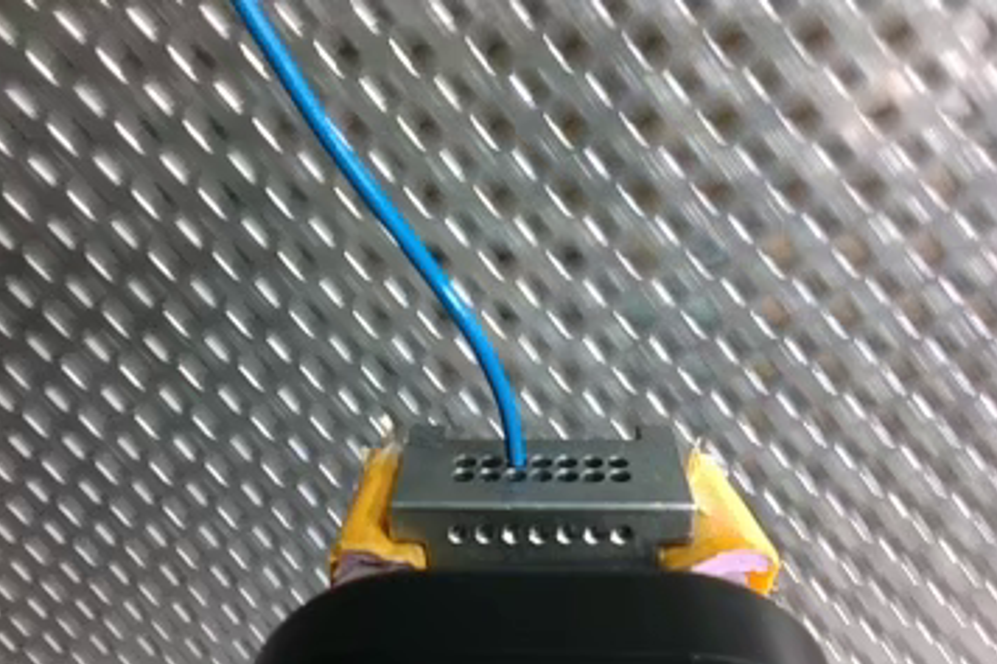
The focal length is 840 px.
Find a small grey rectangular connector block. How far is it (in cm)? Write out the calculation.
Location: (586, 511)
Edges: (393, 496), (693, 500)
Size in the image = sqrt((693 - 393)**2 + (500 - 496)**2) = 300 px
True size ~ 4.1 cm
Depth = focal length * true size / size in the image = 840 * 4.1 / 300 = 11.5 cm
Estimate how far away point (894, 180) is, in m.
0.227
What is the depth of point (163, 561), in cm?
32.0
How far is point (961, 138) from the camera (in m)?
0.220
